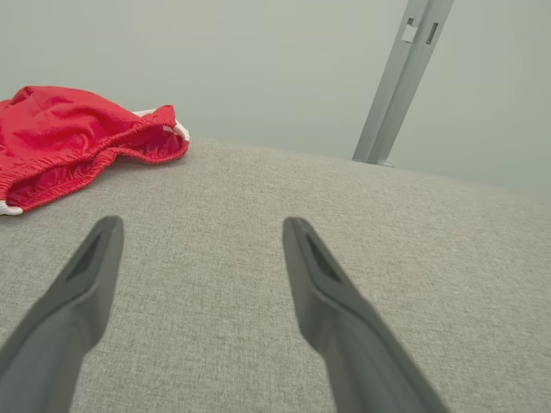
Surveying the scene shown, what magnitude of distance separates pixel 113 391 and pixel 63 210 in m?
0.14

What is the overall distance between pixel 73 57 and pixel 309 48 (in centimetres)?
39.0

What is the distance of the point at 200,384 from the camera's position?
0.19 meters

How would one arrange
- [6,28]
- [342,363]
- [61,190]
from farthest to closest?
[6,28] → [61,190] → [342,363]

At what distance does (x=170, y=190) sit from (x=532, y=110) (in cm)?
69.8

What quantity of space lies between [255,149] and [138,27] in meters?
0.35

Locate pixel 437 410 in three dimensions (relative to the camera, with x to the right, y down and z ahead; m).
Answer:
(0.025, 0.032, 0.068)

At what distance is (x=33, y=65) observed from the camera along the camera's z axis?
0.62 metres

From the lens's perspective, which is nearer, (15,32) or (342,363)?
(342,363)

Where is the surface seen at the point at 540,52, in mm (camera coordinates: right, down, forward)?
(414, -243, 710)

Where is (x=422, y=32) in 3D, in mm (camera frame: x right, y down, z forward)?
(227, -273, 679)

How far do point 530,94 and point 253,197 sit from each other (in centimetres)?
62.8

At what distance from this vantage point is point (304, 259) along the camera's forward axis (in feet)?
0.32

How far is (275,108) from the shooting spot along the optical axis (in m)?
0.71

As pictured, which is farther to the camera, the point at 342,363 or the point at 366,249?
the point at 366,249

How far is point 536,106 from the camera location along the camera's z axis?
760 mm

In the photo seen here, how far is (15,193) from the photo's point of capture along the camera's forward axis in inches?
9.90

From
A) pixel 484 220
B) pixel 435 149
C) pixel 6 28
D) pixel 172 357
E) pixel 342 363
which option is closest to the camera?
pixel 342 363

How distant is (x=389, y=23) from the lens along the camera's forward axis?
66.3cm

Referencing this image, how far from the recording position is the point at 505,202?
444 millimetres

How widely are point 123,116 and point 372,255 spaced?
0.24 metres

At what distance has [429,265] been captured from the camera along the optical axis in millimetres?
309

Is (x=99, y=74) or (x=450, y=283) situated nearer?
(x=450, y=283)
